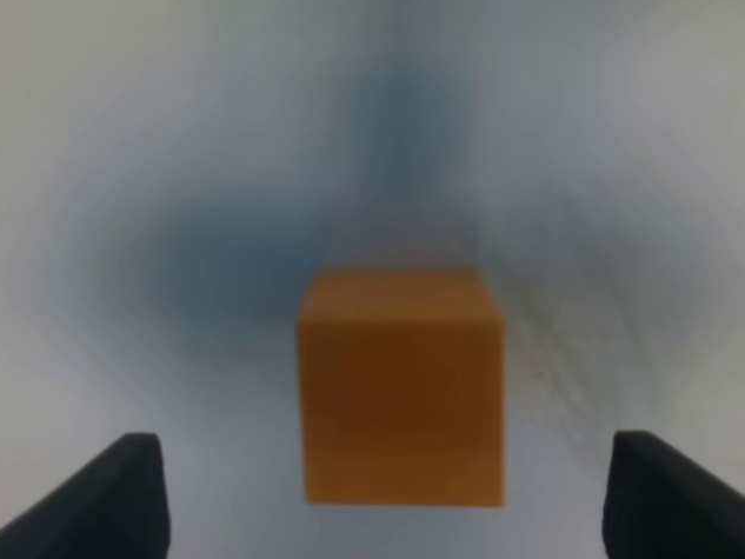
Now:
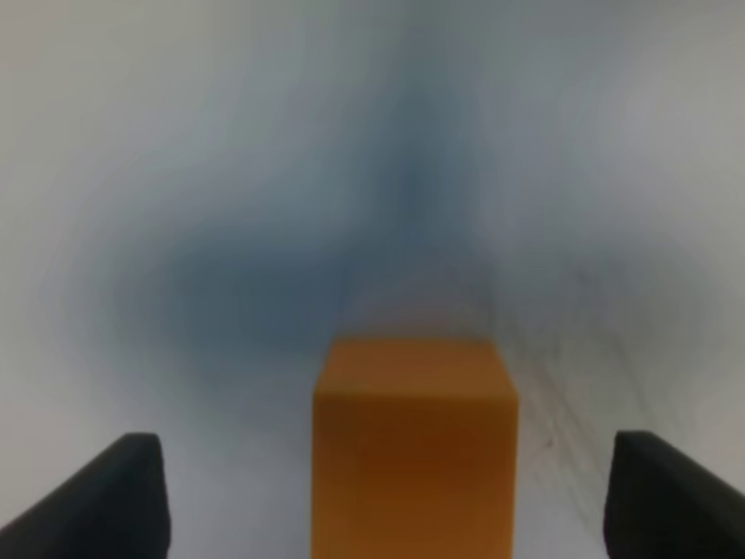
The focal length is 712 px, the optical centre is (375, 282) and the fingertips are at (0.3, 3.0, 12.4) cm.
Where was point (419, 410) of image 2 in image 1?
[403, 336]
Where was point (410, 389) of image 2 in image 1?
[393, 316]
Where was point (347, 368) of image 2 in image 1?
[330, 299]
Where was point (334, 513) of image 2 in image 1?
[322, 446]
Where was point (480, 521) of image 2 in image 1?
[470, 452]
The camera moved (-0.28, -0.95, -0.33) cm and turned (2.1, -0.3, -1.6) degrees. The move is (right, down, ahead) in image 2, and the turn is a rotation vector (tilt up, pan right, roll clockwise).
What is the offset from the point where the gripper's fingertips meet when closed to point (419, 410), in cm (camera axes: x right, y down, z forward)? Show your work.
Match in image 1: (403, 336)
Lens distortion: small
With the camera's turn undone = (403, 336) rotated by (-2.1, 0.3, 1.6) degrees = (405, 363)
Parallax in y = 363 - 410 = -47 px
Pixels from centre = 363 - 282 = 81 px
Depth = (focal length × move down - pixels from centre × move ahead) / parallax = (712 × (-0.95) - 81 × (-0.33)) / (-47) = (-676.4 - (-26.73)) / (-47) = -649.67 / (-47) = 13.8 cm
Right of the camera = (x - centre x) × depth / focal length = (419 - 375) × 13.8 / 712 = 0.9 cm
Down from the camera = (y - centre y) × depth / focal length = (410 - 282) × 13.8 / 712 = 2.5 cm
Offset = (right, down, depth) - fingertips = (0.9, 2.5, 13.8) - (0.3, 3.0, 12.4) = (0.6, -0.5, 1.4) cm
Is that point where the fingertips would close? no
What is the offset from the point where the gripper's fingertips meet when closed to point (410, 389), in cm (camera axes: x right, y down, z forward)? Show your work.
Match in image 1: (393, 316)
Lens distortion: small
With the camera's turn undone = (393, 316) rotated by (-2.1, 0.3, 1.6) degrees = (395, 343)
Parallax in y = 343 - 389 = -46 px
Pixels from centre = 343 - 282 = 61 px
Depth = (focal length × move down - pixels from centre × move ahead) / parallax = (712 × (-0.95) - 61 × (-0.33)) / (-46) = (-676.4 - (-20.13)) / (-46) = -656.27 / (-46) = 14.3 cm
Right of the camera = (x - centre x) × depth / focal length = (410 - 375) × 14.3 / 712 = 0.7 cm
Down from the camera = (y - centre y) × depth / focal length = (389 - 282) × 14.3 / 712 = 2.1 cm
Offset = (right, down, depth) - fingertips = (0.7, 2.1, 14.3) - (0.3, 3.0, 12.4) = (0.4, -0.9, 1.9) cm
Is that point where the fingertips would close? no
